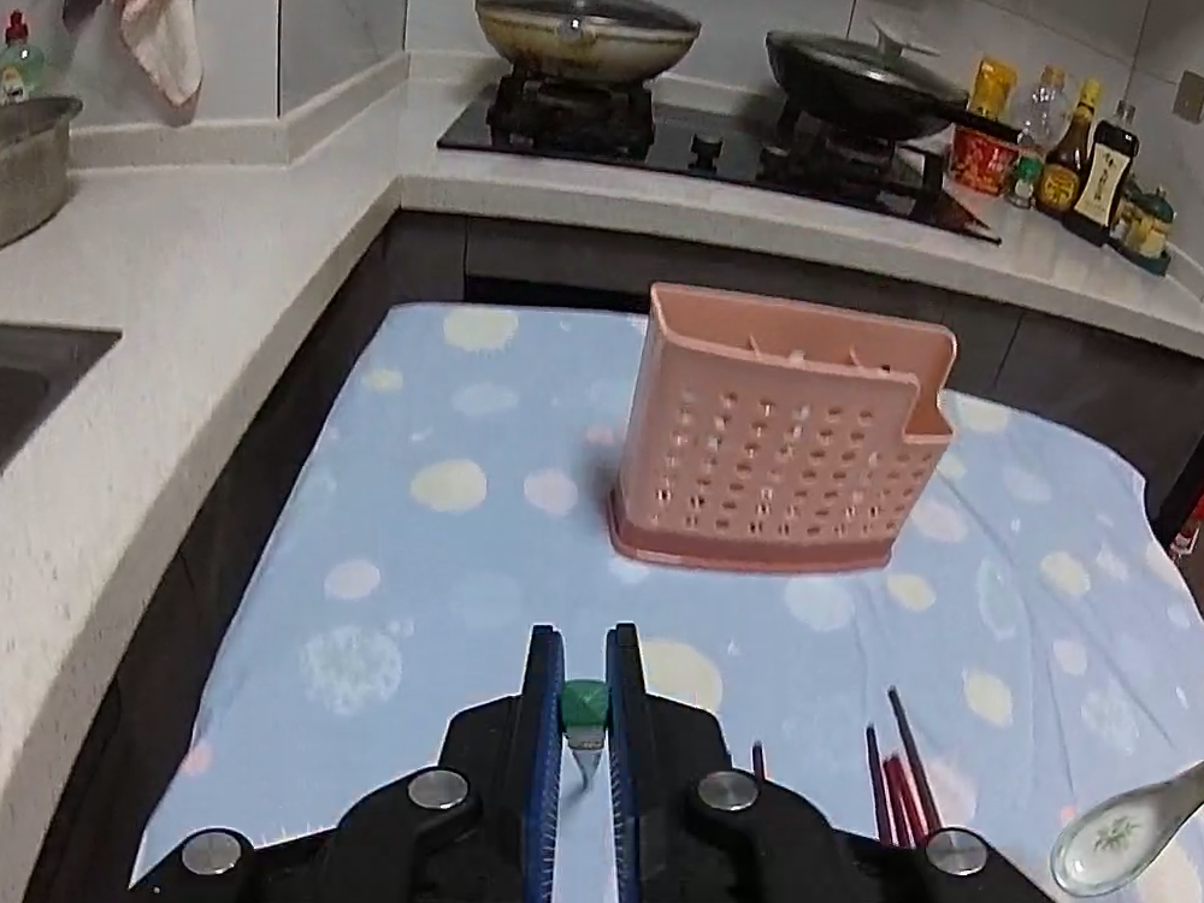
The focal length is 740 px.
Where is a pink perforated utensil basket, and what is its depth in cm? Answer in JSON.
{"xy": [785, 429], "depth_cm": 36.9}
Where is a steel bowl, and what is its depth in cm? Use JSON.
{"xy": [10, 173], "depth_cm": 50.4}
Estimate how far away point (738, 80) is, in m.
1.199
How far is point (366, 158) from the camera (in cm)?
77.8
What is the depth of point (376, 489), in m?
0.436
